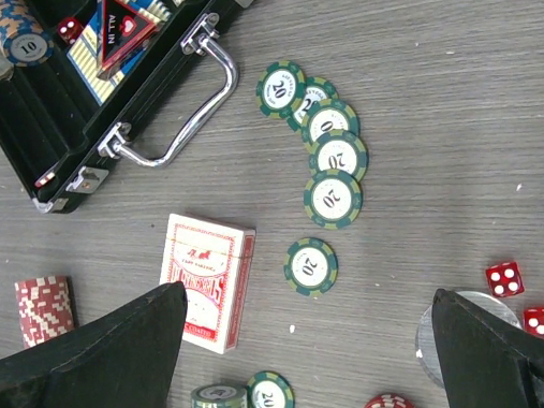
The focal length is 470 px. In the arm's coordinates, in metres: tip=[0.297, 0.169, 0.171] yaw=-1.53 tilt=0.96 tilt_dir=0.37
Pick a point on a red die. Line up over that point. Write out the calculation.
Red die: at (503, 274)
Spot straight below the gripper: (416, 274)
Offset right in the image ≈ 0.051 m
Offset up in the image ≈ 0.002 m
Image right, in the arm's axes = (cos(yaw), sin(yaw)) = (cos(-1.53), sin(-1.53)) = (0.041, -0.999)
Image up, in the arm's axes = (-sin(yaw), cos(yaw)) = (0.999, 0.041)
Move = offset right × image right + offset up × image up = 0.051 × (0.041, -0.999) + 0.002 × (0.999, 0.041) = (0.004, -0.051) m
Target = tip + move = (0.297, 0.169) + (0.004, -0.051) = (0.301, 0.118) m
Length of the move = √(0.004² + (-0.051)²) = 0.051 m
Lined up already (within 0.02 m)? 0.051 ≥ 0.02, so no
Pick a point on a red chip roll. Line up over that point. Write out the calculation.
Red chip roll: at (42, 293)
Spot straight below the gripper: (416, 274)
Offset right in the image ≈ -0.307 m
Offset up in the image ≈ -0.021 m
Image right, in the arm's axes = (cos(yaw), sin(yaw)) = (cos(-1.53), sin(-1.53)) = (0.041, -0.999)
Image up, in the arm's axes = (-sin(yaw), cos(yaw)) = (0.999, 0.041)
Move = offset right × image right + offset up × image up = -0.307 × (0.041, -0.999) + (-0.021) × (0.999, 0.041) = (-0.034, 0.306) m
Target = tip + move = (0.297, 0.169) + (-0.034, 0.306) = (0.263, 0.475) m
Length of the move = √((-0.034)² + 0.306²) = 0.308 m
Lined up already (within 0.02 m)? 0.308 ≥ 0.02, so no
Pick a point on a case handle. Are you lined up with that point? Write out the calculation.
Case handle: at (200, 43)
Spot straight below the gripper: (416, 274)
Offset right in the image ≈ -0.139 m
Offset up in the image ≈ 0.157 m
Image right, in the arm's axes = (cos(yaw), sin(yaw)) = (cos(-1.53), sin(-1.53)) = (0.041, -0.999)
Image up, in the arm's axes = (-sin(yaw), cos(yaw)) = (0.999, 0.041)
Move = offset right × image right + offset up × image up = -0.139 × (0.041, -0.999) + 0.157 × (0.999, 0.041) = (0.151, 0.145) m
Target = tip + move = (0.297, 0.169) + (0.151, 0.145) = (0.448, 0.314) m
Length of the move = √(0.151² + 0.145²) = 0.209 m
Lined up (within 0.02 m)? 0.209 ≥ 0.02, so no
